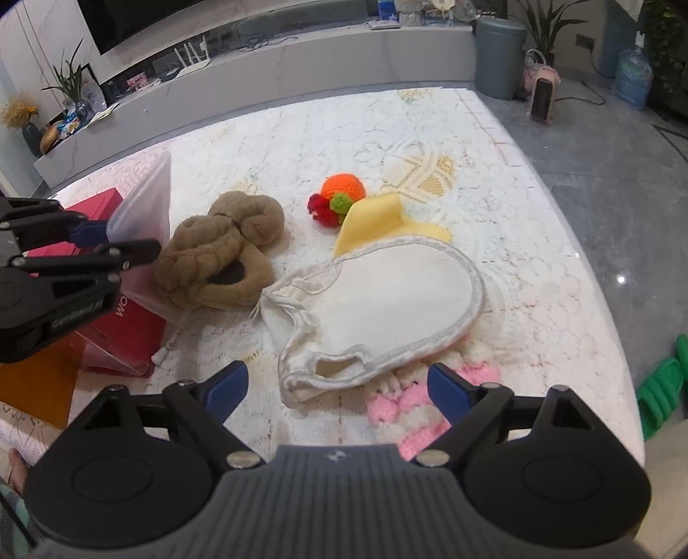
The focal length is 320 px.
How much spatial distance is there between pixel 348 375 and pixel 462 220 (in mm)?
178

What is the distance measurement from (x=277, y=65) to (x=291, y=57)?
8.4cm

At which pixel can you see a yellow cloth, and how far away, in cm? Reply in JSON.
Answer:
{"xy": [374, 222], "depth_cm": 26.2}

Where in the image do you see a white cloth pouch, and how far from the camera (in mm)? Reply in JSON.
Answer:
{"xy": [379, 301], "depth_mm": 231}

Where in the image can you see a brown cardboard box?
[39, 387]

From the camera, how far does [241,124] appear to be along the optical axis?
18.08 inches

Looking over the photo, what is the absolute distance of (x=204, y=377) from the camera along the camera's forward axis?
0.745 feet

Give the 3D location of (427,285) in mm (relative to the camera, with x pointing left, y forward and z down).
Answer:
(-60, 222, -4)

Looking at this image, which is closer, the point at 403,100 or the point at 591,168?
the point at 403,100

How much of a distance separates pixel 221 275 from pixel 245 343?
2.25 inches

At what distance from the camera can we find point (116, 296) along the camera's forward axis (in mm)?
152

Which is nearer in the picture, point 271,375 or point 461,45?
point 271,375

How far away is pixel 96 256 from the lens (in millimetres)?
149

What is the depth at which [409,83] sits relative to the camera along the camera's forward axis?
4.414ft

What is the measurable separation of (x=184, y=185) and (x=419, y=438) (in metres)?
0.409

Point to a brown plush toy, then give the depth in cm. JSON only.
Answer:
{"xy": [224, 254], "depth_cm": 23.9}

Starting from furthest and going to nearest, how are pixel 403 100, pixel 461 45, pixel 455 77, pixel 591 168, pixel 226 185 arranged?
pixel 455 77
pixel 461 45
pixel 591 168
pixel 403 100
pixel 226 185

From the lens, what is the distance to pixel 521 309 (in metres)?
0.214

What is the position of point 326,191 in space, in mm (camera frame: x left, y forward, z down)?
(14, 273, -88)

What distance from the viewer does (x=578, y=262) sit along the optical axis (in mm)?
226

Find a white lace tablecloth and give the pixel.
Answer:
[301, 142]

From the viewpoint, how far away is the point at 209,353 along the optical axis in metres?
0.239
